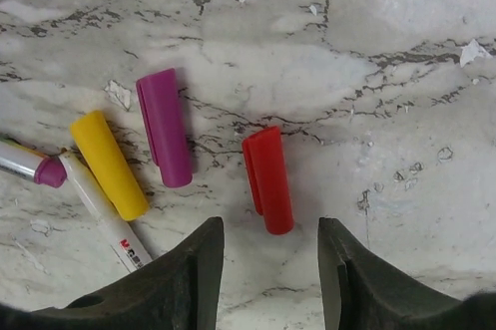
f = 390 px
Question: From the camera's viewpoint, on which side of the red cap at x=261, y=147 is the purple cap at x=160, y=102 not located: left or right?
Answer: Right.

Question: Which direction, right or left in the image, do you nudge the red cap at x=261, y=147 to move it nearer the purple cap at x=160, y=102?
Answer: Left.

